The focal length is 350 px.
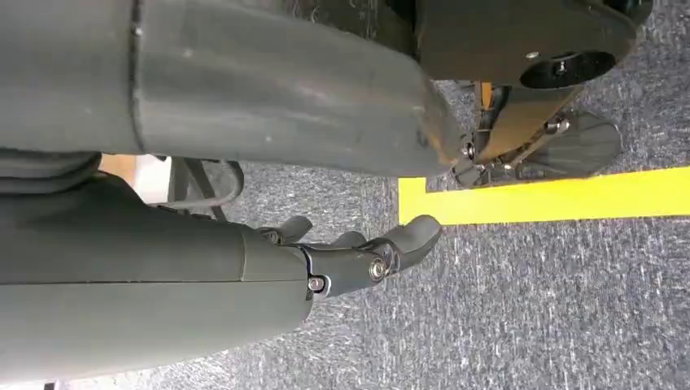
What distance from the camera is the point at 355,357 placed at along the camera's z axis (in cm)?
77.6

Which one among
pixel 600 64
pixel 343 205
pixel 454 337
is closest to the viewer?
pixel 600 64

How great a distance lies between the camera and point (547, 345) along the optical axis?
21.11 inches

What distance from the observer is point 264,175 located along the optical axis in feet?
3.413

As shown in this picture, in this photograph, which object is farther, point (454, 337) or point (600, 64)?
point (454, 337)

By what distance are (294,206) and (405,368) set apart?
477 mm

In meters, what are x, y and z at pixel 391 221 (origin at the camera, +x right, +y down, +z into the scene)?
(0.098, 0.051, 0.751)

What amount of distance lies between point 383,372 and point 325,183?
0.449 metres

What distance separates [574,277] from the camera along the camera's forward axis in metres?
0.522

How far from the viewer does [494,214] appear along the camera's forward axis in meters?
0.612

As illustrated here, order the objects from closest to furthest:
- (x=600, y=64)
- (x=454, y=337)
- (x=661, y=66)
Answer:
(x=600, y=64) → (x=661, y=66) → (x=454, y=337)

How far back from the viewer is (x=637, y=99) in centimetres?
49.7

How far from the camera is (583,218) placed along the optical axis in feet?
1.716

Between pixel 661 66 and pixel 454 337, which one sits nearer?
pixel 661 66

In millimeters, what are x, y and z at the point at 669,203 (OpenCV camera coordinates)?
(430, 8, 463)

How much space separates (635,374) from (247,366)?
0.890 meters

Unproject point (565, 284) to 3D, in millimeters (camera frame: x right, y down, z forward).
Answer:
(333, 132, 528)

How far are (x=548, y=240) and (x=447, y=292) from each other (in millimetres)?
200

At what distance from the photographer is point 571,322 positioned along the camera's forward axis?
0.518m

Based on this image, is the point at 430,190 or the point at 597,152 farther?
the point at 430,190

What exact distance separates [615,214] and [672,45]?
24.3cm

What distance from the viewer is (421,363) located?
0.674m

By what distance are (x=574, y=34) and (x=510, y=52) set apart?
0.029 meters
